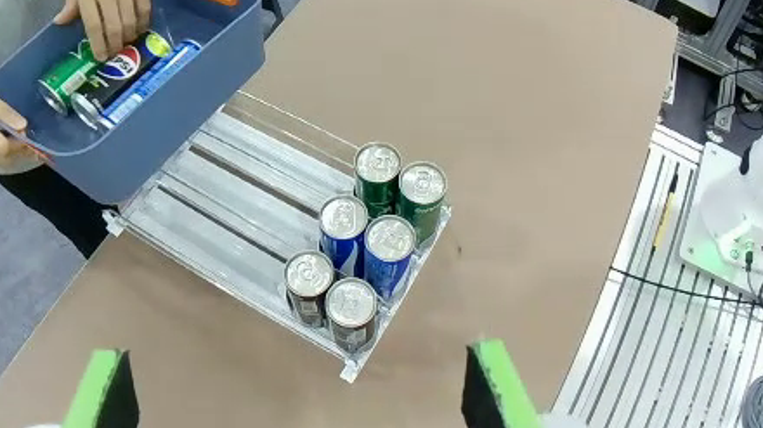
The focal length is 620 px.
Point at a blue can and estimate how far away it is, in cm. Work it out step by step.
Position in the image: (389, 239)
Endpoints: (365, 259), (410, 259)
Size in the image = 410 − 365 = 45 px
Real size ≈ 4.6 cm
Distance = focal length × real size ÷ size in the image = 620 × 4.6 ÷ 45 = 63.4 cm
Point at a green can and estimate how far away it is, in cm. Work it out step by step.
Position in the image: (423, 184)
Endpoints: (399, 202), (443, 202)
Size in the image = 443 − 399 = 44 px
Real size ≈ 4.6 cm
Distance = focal length × real size ÷ size in the image = 620 × 4.6 ÷ 44 = 64.8 cm
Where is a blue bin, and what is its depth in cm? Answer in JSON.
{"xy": [203, 2], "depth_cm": 71.7}
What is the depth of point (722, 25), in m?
1.693
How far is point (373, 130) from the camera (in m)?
0.860
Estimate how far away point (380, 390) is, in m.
0.678
